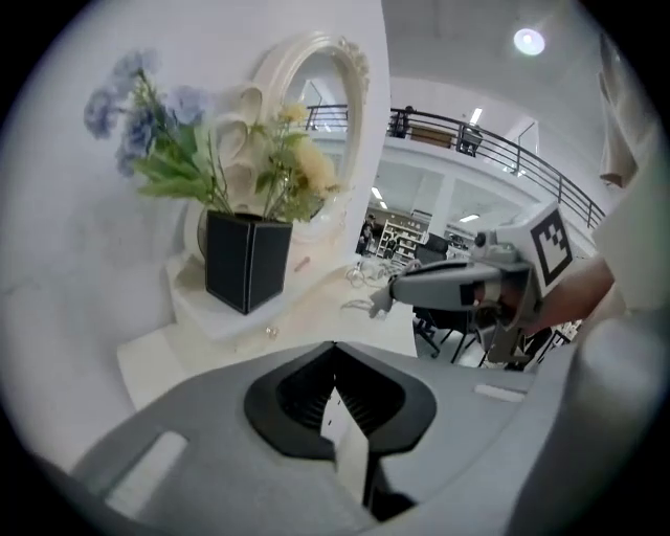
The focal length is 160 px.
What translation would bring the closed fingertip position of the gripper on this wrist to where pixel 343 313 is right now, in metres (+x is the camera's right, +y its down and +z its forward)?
(0.014, 0.076, 0.317)

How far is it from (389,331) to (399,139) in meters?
3.258

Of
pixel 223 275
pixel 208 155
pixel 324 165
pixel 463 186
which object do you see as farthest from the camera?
pixel 463 186

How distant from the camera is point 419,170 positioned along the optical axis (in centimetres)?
246.8

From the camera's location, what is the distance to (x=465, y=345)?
1668 millimetres

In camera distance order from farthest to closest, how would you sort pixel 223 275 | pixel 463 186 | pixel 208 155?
pixel 463 186, pixel 223 275, pixel 208 155

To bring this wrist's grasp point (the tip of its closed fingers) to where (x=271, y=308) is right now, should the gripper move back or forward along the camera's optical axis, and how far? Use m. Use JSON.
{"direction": "forward", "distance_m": 0.113}

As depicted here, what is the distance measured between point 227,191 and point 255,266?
15.2 centimetres

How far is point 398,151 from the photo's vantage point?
2.403 meters

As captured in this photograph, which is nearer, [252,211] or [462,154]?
[252,211]

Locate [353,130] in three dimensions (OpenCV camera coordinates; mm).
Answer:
(73, -578, 542)

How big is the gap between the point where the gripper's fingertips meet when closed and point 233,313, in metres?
0.159

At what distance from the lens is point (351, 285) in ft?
2.088

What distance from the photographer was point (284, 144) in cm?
20.0

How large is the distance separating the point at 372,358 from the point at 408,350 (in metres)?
0.332

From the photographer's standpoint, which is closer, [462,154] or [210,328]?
[210,328]

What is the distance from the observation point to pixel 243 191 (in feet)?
0.763

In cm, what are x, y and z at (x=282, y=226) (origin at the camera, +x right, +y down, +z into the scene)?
(-7.4, -5.5, 20.6)

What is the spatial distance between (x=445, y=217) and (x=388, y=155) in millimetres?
1521

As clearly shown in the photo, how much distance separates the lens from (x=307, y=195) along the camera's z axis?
27.5 centimetres

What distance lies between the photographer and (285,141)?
19.9 cm

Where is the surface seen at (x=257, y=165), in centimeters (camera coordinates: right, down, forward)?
(-12.8, -16.4, 21.5)

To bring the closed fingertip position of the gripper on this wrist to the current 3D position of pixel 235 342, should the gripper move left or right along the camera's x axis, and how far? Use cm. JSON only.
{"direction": "left", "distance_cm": 14.6}

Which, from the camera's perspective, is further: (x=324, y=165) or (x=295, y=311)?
(x=295, y=311)

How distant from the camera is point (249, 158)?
0.211 meters

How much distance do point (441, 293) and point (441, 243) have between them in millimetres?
1858

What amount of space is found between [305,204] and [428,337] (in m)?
2.044
